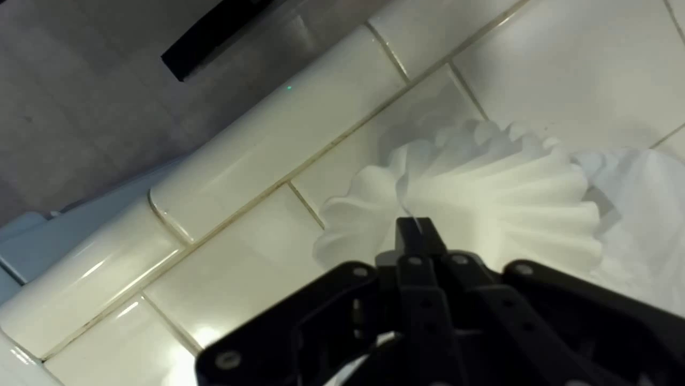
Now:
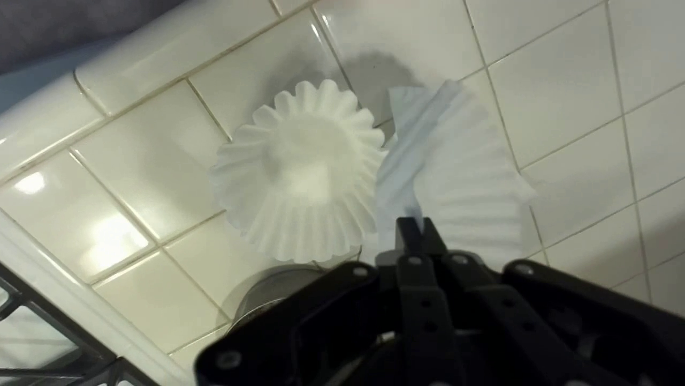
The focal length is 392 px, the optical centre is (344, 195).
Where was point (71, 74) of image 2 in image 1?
[146, 196]
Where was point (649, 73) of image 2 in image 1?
out of view
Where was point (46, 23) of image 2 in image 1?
[135, 150]
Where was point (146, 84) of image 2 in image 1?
[236, 197]
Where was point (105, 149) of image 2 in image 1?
[187, 289]
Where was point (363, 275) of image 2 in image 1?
on the gripper
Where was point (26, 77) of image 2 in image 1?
[105, 204]
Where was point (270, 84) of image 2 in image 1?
hidden
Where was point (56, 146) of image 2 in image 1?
[126, 292]
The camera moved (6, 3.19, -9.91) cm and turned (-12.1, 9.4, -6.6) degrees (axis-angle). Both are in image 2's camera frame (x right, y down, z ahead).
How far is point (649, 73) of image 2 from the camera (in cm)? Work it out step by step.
Same point in image 1: out of view, so can't triangulate
Depth by eye ≈ 37.7 cm
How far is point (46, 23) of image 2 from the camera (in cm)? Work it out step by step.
Same point in image 1: (135, 150)
Lens distortion: small
With the camera's turn undone = (135, 150) rotated by (12.1, -9.4, 6.6) degrees = (41, 19)
Parallax in x = 41 − 46 = -5 px, too small to triangulate
Depth by eye ≈ 109.0 cm
